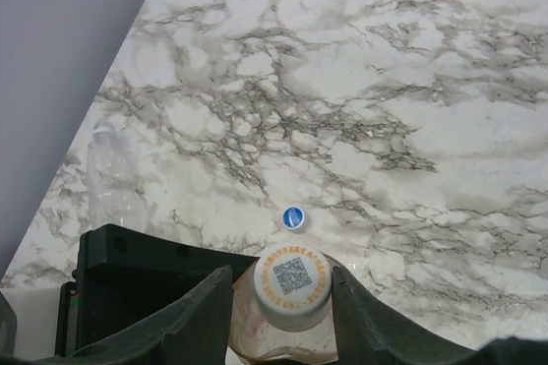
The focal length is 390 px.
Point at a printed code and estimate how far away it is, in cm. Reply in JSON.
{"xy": [290, 273], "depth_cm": 14.3}
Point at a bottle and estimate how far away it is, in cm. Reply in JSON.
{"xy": [282, 318], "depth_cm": 14.1}
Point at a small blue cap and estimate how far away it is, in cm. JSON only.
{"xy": [293, 217], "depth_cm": 45.5}
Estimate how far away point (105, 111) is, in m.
0.619
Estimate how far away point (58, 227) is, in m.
0.591
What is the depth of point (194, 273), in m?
0.197
